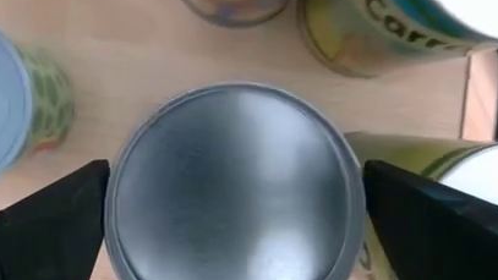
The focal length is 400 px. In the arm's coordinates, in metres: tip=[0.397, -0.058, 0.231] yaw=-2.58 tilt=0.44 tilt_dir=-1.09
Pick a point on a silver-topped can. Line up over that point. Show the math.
Silver-topped can: pixel (233, 203)
Going straight down, the gripper lands at: (241, 174)
Offset right in the picture ≈ -0.004 m
Offset up in the picture ≈ -0.006 m
Picture right, in the arm's axes = (cos(yaw), sin(yaw)) = (cos(-2.58), sin(-2.58)) = (-0.846, -0.533)
Picture up, in the arm's axes = (-sin(yaw), cos(yaw)) = (0.533, -0.846)
Move = offset right * picture right + offset up * picture up = -0.004 * (-0.846, -0.533) + (-0.006) * (0.533, -0.846) = (0.000, 0.007) m
Target = tip + move = (0.397, -0.058) + (0.000, 0.007) = (0.397, -0.051) m
Length of the move = sqrt(0.000^2 + 0.007^2) = 0.007 m
Lined up to begin with (within 0.02 m)? 0.007 < 0.02, so yes
